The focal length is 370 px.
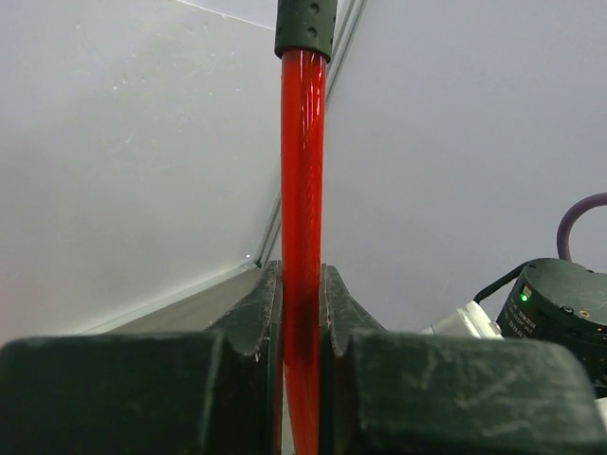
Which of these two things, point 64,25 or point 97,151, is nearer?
point 64,25

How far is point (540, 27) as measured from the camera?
584mm

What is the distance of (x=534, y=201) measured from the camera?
2.100 feet

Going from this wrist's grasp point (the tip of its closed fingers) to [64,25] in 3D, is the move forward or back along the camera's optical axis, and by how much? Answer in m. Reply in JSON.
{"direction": "forward", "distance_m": 0.260}

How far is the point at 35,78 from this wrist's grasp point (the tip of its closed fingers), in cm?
44.6

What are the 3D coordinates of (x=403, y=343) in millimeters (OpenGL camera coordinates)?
(10, -11, -35)

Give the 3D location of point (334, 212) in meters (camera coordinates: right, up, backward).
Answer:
(0.073, 0.039, -0.892)

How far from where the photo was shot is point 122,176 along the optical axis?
576mm

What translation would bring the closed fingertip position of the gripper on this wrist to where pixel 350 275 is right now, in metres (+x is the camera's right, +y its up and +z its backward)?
(0.116, -0.095, -0.753)

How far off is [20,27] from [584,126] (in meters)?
0.763

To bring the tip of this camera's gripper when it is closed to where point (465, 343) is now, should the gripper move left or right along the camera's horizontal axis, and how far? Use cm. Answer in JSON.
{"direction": "right", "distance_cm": 1.8}

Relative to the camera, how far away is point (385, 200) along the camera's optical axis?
0.806 metres

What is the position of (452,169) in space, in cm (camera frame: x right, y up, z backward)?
(28.6, 11.5, -70.9)

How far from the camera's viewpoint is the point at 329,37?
108 millimetres

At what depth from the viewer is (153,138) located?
22.82 inches

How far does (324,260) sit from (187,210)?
36.9 cm

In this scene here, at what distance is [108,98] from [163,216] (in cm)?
25.1

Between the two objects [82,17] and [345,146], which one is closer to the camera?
[82,17]

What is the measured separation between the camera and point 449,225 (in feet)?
2.419

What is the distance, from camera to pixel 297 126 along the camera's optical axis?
0.109m

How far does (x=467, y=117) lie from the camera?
2.213 feet

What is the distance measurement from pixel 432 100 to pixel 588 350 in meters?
0.615

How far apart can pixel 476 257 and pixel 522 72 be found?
13.16 inches

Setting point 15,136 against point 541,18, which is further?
point 541,18

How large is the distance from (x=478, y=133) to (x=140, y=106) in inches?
22.36

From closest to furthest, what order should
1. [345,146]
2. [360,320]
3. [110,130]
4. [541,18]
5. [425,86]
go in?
[360,320]
[110,130]
[541,18]
[425,86]
[345,146]

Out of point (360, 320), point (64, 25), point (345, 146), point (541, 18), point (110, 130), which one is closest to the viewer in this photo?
point (360, 320)
